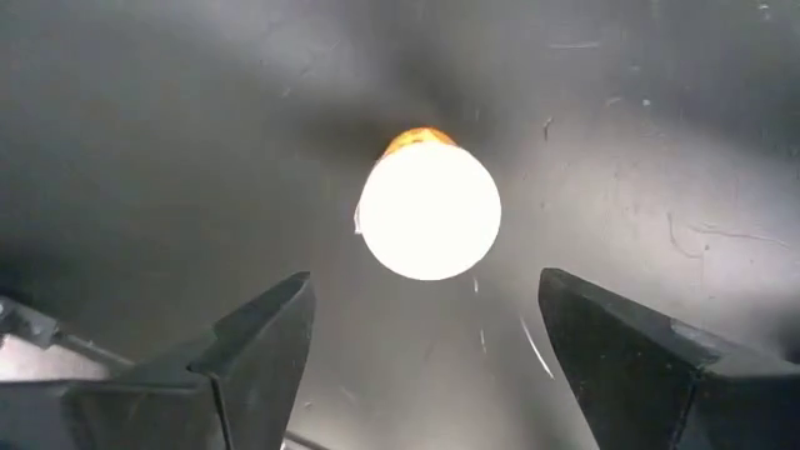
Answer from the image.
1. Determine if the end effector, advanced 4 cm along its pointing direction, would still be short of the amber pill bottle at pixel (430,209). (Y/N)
N
